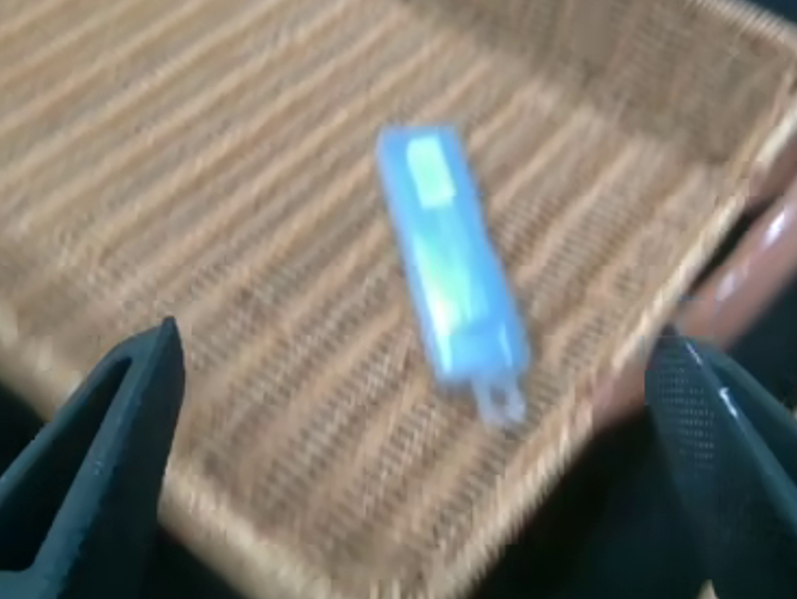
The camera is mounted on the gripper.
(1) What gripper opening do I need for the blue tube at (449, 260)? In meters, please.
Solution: 0.036 m.
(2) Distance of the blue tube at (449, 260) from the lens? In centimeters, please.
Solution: 27.1 cm.
